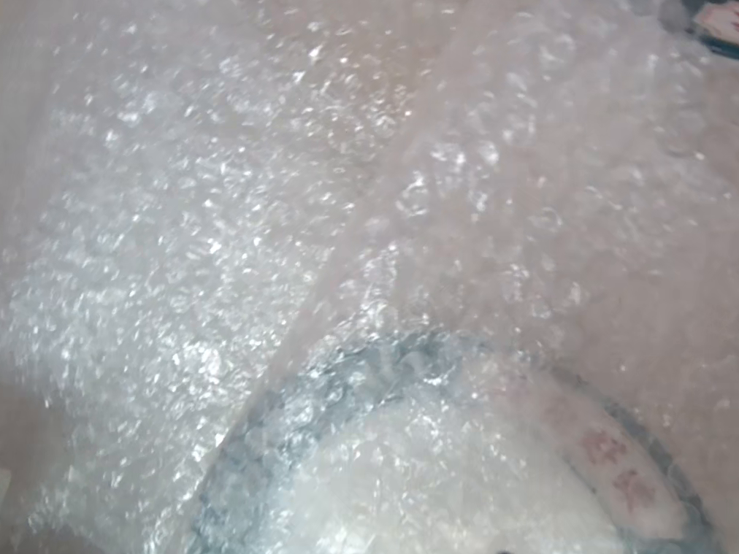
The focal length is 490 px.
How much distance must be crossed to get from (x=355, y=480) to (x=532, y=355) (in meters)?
0.083

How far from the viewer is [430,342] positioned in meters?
0.189

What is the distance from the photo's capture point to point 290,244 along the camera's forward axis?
0.214 m

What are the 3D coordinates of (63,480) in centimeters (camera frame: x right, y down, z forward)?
(-14.0, 8.9, 23.9)

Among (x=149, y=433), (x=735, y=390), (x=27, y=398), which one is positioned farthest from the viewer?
(x=27, y=398)

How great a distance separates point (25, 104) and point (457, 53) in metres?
0.235

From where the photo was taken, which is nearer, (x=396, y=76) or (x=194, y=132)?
(x=396, y=76)

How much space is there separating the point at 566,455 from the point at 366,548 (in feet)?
0.276

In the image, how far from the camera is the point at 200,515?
0.212m

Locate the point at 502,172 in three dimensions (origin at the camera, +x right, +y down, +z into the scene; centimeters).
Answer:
(5.2, -3.7, 18.6)

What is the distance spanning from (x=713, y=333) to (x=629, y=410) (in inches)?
1.48

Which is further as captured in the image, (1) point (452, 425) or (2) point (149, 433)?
(2) point (149, 433)

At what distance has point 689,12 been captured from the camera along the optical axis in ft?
0.552

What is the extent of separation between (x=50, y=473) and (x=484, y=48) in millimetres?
262

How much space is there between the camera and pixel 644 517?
156 mm

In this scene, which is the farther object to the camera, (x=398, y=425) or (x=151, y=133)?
(x=151, y=133)

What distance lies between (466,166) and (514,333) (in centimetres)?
6.3

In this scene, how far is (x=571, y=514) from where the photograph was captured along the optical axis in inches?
6.44

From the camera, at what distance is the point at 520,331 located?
0.178m

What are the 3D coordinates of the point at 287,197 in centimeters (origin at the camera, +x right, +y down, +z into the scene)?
(-3.3, -3.1, 21.8)

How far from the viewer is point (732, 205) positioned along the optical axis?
0.522ft

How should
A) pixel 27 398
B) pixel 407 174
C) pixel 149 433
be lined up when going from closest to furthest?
pixel 407 174
pixel 149 433
pixel 27 398

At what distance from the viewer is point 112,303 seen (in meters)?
0.243
